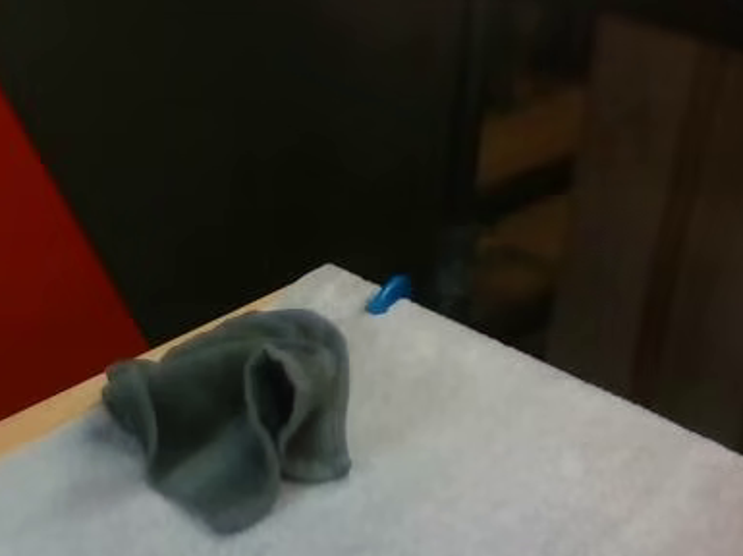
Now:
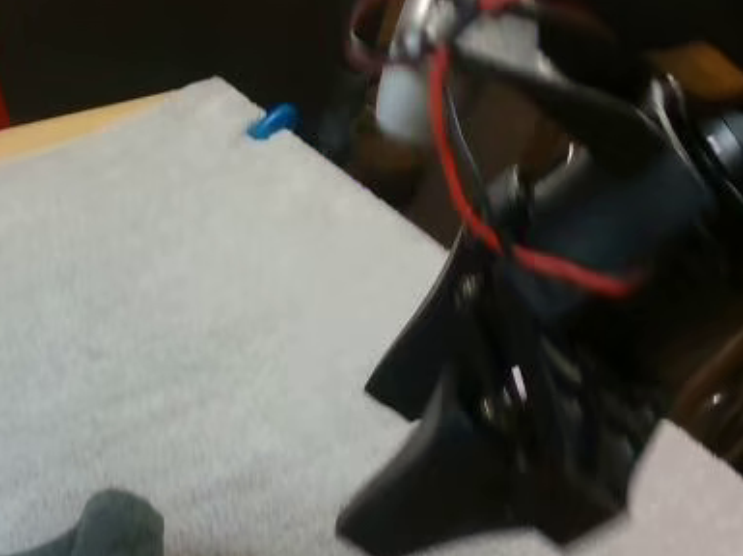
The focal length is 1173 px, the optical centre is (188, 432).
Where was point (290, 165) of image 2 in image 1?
[413, 330]
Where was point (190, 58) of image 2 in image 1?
[300, 240]
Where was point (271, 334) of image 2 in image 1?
[426, 501]
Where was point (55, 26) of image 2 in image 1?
[170, 240]
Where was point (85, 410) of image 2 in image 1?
out of view
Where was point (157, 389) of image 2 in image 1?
out of view
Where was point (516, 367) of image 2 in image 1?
moved
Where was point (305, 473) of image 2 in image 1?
out of view
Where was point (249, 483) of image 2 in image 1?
out of view
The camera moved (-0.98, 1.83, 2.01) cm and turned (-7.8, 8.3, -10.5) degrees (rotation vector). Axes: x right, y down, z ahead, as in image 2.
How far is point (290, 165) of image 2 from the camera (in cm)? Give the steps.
Match in image 1: (413, 330)
Lens distortion: small
With the camera's turn undone = (413, 330) rotated by (7.8, -8.3, 10.5) degrees = (273, 198)
Parallax in y = 198 - 165 = 33 px
Pixels from centre = 198 - 432 = -234 px
Depth = (focal length * move down - pixels from centre * move ahead) / parallax = (1173 * 1.83 - (-234) * 2.01) / 33 = (2146.59 - (-470.34)) / 33 = 2616.93 / 33 = 79.3 cm
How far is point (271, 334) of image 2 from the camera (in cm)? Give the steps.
Match in image 1: (426, 501)
Lens distortion: small
With the camera's turn undone = (426, 501) rotated by (7.8, -8.3, 10.5) degrees = (252, 368)
Parallax in y = 368 - 334 = 34 px
Pixels from centre = 368 - 432 = -64 px
Depth = (focal length * move down - pixels from centre * move ahead) / parallax = (1173 * 1.83 - (-64) * 2.01) / 34 = (2146.59 - (-128.64)) / 34 = 2275.23 / 34 = 66.9 cm
